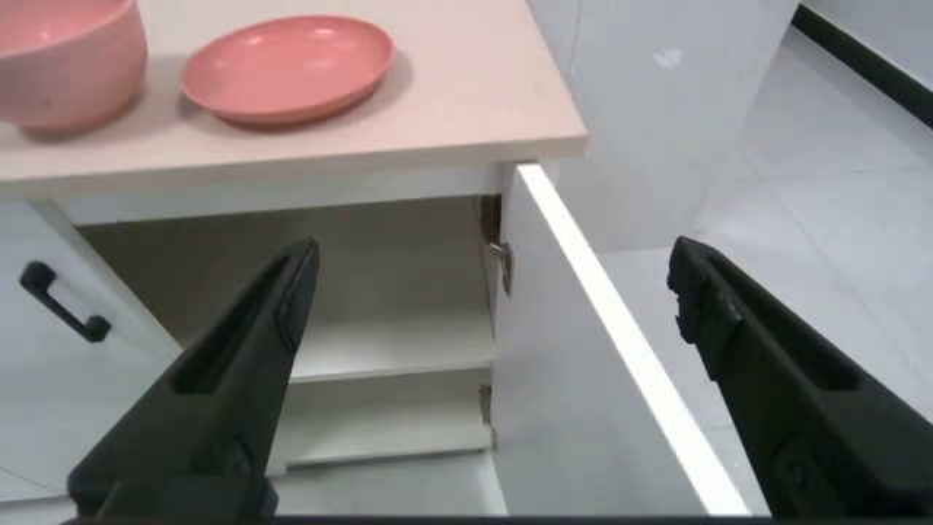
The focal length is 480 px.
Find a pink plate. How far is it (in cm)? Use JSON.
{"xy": [289, 70], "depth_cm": 39.7}
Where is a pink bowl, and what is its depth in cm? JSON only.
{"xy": [73, 41], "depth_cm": 30.9}
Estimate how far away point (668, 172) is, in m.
1.122
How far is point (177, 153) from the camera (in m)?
0.341
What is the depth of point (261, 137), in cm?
35.0
